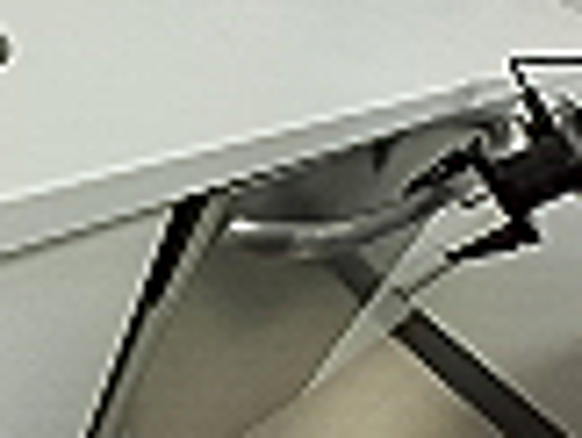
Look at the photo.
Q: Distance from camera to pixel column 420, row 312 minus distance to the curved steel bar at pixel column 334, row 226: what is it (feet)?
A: Around 4 ft deeper.
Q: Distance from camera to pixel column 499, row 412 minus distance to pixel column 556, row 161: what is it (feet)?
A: Around 3 ft deeper.
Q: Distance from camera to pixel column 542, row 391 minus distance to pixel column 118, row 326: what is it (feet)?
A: Around 3 ft deeper.
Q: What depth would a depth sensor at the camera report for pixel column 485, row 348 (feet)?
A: Estimated at 5 ft.
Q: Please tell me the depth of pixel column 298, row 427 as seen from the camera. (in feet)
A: About 5 ft.
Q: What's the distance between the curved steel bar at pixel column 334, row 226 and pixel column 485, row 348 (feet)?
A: ~4 ft
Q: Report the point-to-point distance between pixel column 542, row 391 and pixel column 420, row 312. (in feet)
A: Looks like 1 ft.
